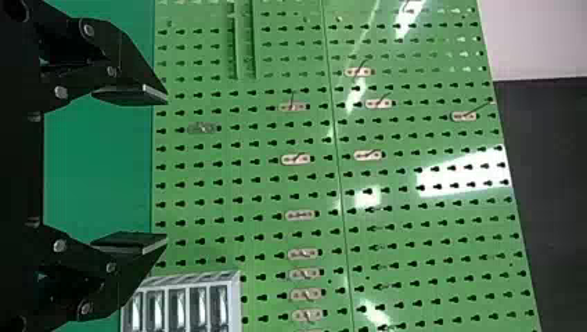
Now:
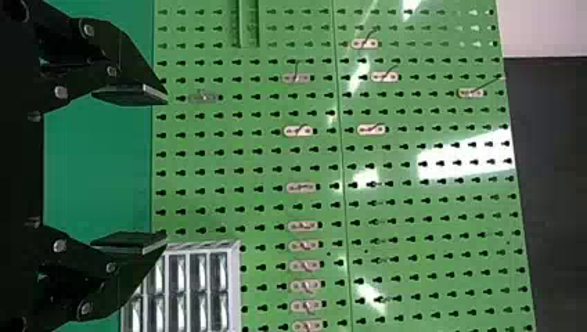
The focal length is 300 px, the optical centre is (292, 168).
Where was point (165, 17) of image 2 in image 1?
[164, 52]
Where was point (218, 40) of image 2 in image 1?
[215, 73]
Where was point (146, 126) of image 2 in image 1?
[146, 155]
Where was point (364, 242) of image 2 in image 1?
[365, 269]
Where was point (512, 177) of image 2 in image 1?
[510, 198]
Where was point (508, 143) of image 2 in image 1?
[504, 164]
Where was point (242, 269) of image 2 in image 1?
[243, 299]
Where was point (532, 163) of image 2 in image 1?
[529, 183]
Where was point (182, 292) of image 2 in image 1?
[181, 328]
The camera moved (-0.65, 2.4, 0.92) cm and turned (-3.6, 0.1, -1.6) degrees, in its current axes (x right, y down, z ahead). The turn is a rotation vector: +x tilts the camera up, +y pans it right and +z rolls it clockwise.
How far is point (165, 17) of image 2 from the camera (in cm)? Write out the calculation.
Same point in image 1: (164, 52)
Lens distortion: small
Without the rotation = (164, 52) rotated by (3.6, -0.1, 1.6) degrees = (164, 26)
Parallax in y = 26 - 17 = 9 px, too small to triangulate
Depth by eye ≈ 82.2 cm
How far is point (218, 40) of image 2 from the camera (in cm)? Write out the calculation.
Same point in image 1: (215, 73)
Lens distortion: small
Without the rotation = (215, 73) rotated by (3.6, -0.1, 1.6) degrees = (216, 50)
Parallax in y = 50 - 40 = 10 px
Pixels from centre = 50 - 168 = -118 px
Depth = (focal length · move down - pixels from centre · move ahead) / parallax = (300 · 2.4 - (-118) · 0.92) / 10 = (720 - (-108.56)) / 10 = 828.56 / 10 = 82.9 cm
